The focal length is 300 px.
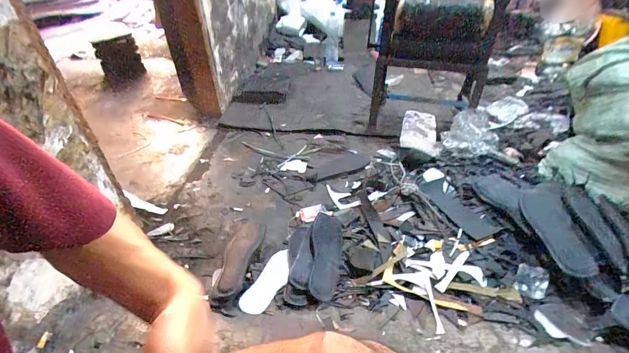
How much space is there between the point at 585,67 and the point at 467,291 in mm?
932

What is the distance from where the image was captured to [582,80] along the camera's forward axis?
105.2 centimetres

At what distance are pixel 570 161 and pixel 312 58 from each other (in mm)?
1572

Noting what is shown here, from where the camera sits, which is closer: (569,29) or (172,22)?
(172,22)

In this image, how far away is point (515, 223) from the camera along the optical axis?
2.608ft

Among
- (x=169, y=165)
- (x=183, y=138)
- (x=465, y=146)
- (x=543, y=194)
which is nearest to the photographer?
(x=543, y=194)

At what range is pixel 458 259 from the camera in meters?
0.764

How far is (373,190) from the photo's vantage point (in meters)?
1.009

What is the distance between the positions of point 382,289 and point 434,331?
0.456 ft

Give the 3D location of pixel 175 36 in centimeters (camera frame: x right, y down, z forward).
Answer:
(-78.2, -78.7, 169.9)

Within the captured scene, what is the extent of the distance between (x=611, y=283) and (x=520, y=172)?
1.414 ft

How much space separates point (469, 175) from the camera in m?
1.021

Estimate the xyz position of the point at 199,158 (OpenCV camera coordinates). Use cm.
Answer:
(-47.3, -7.4, 124.7)

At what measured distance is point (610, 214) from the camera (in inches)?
29.83

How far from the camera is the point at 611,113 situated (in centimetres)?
86.0

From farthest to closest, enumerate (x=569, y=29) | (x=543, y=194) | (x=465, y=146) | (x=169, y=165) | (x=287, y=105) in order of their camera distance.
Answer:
1. (x=569, y=29)
2. (x=287, y=105)
3. (x=169, y=165)
4. (x=465, y=146)
5. (x=543, y=194)

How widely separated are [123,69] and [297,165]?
5.341 feet

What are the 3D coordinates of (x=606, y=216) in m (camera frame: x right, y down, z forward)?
(0.730, 0.100, 0.756)

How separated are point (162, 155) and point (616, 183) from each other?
59.12 inches

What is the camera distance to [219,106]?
5.545 feet

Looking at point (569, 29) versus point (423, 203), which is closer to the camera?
point (423, 203)

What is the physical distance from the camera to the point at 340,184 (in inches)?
41.62
